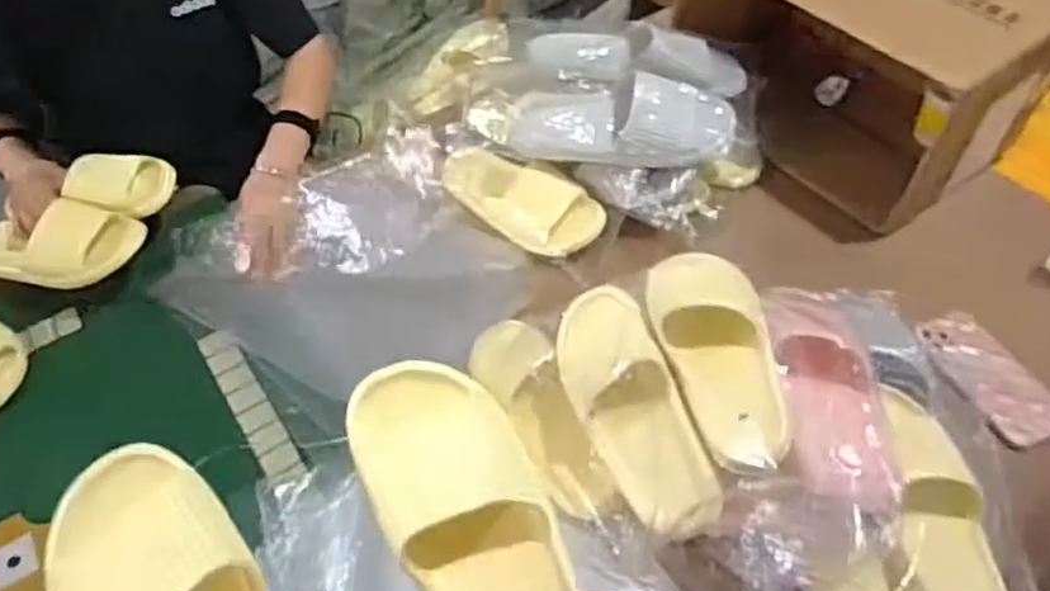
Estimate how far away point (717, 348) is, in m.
0.739
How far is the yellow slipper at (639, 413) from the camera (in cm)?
79.2
